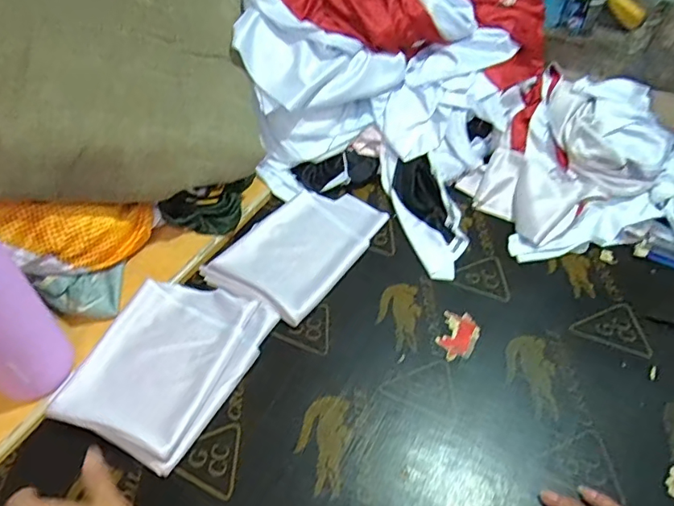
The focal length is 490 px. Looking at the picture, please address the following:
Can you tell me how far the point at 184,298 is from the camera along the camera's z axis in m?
0.665

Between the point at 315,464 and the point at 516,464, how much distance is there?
0.209 m

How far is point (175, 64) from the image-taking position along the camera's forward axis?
66.9 cm

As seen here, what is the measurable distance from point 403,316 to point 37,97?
526 mm

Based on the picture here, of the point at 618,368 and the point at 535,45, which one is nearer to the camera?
the point at 618,368

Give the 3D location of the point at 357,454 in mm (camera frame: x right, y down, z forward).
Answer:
(21, 217, 535)

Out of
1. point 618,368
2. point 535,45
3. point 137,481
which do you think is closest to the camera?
point 137,481

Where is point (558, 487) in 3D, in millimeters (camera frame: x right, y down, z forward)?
(220, 234, 515)

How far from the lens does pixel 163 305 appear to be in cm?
65.0

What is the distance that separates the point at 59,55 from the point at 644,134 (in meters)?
0.815

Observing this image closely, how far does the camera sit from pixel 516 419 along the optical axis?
0.566 meters

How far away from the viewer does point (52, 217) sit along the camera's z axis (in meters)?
0.609

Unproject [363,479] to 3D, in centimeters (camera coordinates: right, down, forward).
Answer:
(2.7, 23.6, 51.8)

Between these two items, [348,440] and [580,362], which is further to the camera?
[580,362]

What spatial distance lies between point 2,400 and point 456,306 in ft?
1.877

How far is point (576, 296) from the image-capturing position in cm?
69.4

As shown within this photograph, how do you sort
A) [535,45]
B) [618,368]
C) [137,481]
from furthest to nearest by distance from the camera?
[535,45] > [618,368] > [137,481]

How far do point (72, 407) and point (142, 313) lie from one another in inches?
5.76

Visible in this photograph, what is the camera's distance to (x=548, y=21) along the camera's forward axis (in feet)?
2.743

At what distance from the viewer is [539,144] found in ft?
2.664

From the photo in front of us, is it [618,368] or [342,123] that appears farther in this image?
[342,123]

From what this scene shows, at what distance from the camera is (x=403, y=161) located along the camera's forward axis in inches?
32.63

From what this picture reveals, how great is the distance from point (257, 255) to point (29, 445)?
1.197 feet
